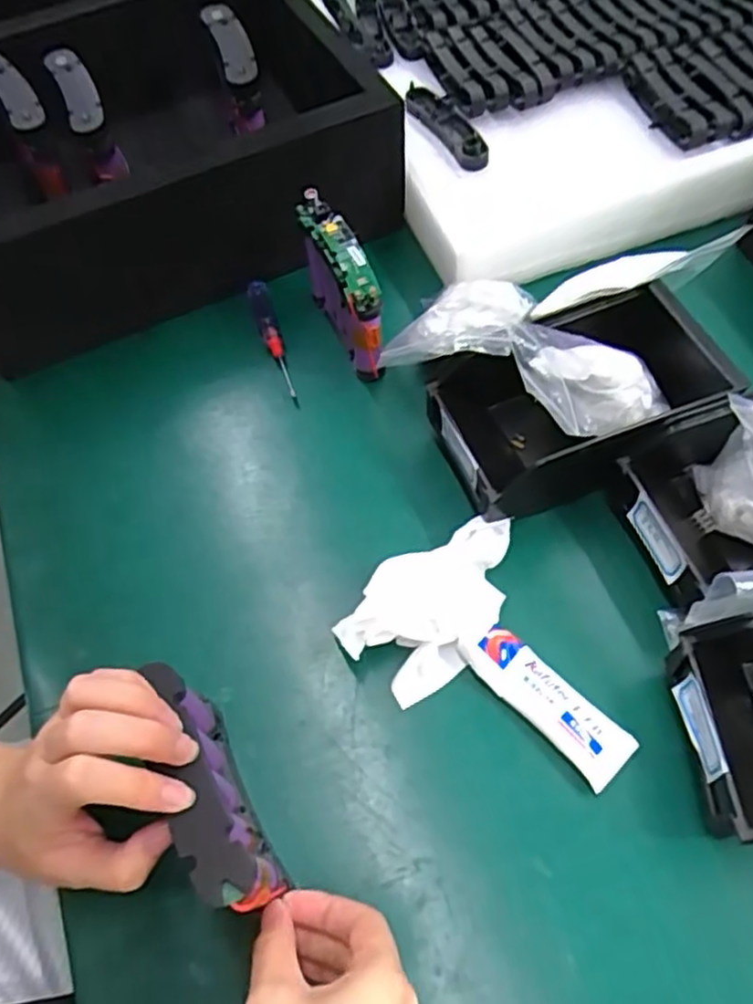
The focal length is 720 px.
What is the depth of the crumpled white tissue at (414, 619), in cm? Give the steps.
Opposite edges: (356, 661), (496, 521)
Real span parallel to the image plane ~ 12.3 cm
Span in pixels = sqrt((496 - 356)**2 + (661 - 521)**2) = 198 px
Depth = focal length * real span / span in pixels = 720 * 12.3 / 198 = 44.7 cm
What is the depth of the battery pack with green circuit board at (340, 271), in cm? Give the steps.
Opposite edges: (303, 194), (381, 375)
Real span parallel to the image plane ~ 14.7 cm
Span in pixels = sqrt((381 - 303)**2 + (375 - 194)**2) = 197 px
Depth = focal length * real span / span in pixels = 720 * 14.7 / 197 = 53.7 cm
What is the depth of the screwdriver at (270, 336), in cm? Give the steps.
Opposite edges: (254, 281), (295, 406)
Real span parallel to the image plane ~ 10.5 cm
Span in pixels = sqrt((295 - 254)**2 + (406 - 281)**2) = 132 px
Depth = focal length * real span / span in pixels = 720 * 10.5 / 132 = 57.3 cm
